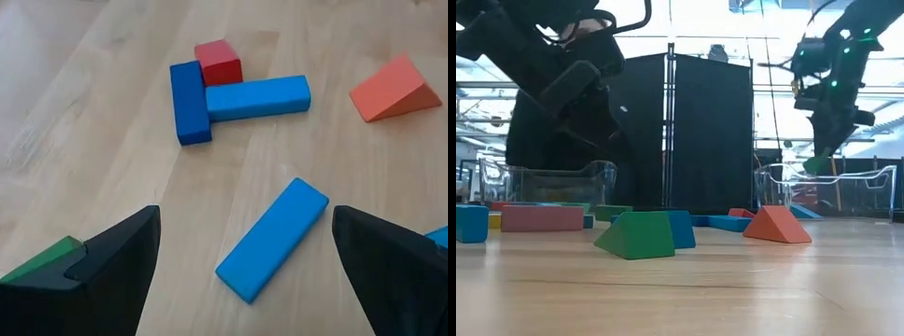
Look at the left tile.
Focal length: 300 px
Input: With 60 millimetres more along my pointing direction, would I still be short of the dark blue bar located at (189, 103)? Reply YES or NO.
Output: YES
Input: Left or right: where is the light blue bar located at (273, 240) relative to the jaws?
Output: Going by the photo, right.
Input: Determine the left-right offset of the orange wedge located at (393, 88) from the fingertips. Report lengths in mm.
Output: 112 millimetres to the right, approximately.
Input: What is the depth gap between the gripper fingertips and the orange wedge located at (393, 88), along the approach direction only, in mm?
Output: Looks like 118 millimetres.
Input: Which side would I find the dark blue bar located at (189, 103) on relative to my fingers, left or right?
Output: For the dark blue bar located at (189, 103), it's left.
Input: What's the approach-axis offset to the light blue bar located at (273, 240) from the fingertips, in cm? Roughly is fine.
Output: Roughly 5 centimetres ahead of the tips.
